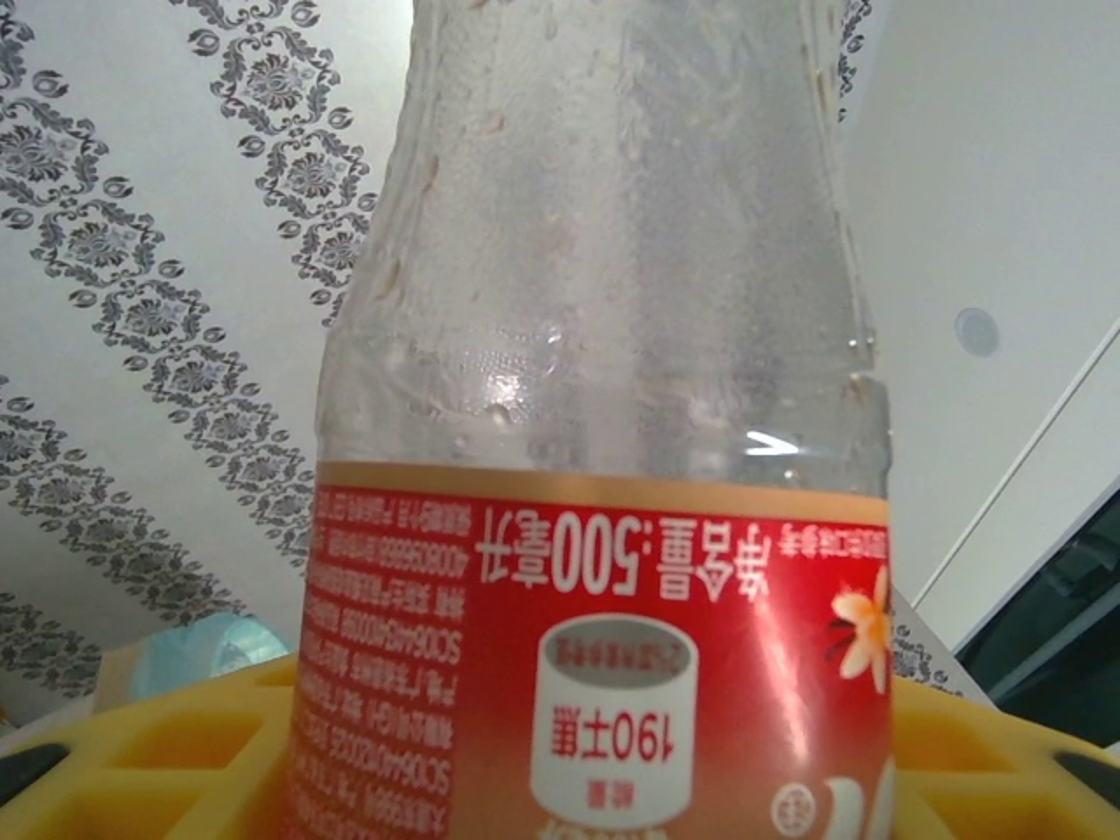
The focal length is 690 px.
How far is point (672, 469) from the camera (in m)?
0.059
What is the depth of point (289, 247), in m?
0.468
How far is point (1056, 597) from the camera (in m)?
2.197
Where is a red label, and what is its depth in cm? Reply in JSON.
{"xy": [550, 672], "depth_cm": 5.0}
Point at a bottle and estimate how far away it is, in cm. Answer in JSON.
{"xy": [597, 611], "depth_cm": 5.1}
